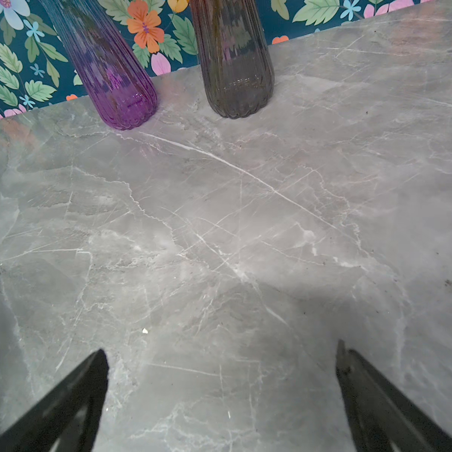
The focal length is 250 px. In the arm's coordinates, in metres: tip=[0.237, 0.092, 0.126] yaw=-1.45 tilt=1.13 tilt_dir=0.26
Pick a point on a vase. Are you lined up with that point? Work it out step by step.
Vase: at (116, 80)
Spot straight below the gripper: (268, 392)
Gap right in the image ≈ -0.173 m
Gap up in the image ≈ 0.374 m
Image right, in the arm's axes = (cos(yaw), sin(yaw)) = (cos(-1.45), sin(-1.45)) = (0.121, -0.993)
Image up, in the arm's axes = (-sin(yaw), cos(yaw)) = (0.993, 0.121)
Move = gap right * image right + gap up * image up = -0.173 * (0.121, -0.993) + 0.374 * (0.993, 0.121) = (0.350, 0.217) m
Goal = tip + move = (0.237, 0.092) + (0.350, 0.217) = (0.587, 0.309) m
Length of the move = sqrt(0.350^2 + 0.217^2) = 0.412 m
Lined up (within 0.02 m)? 0.412 >= 0.02, so no
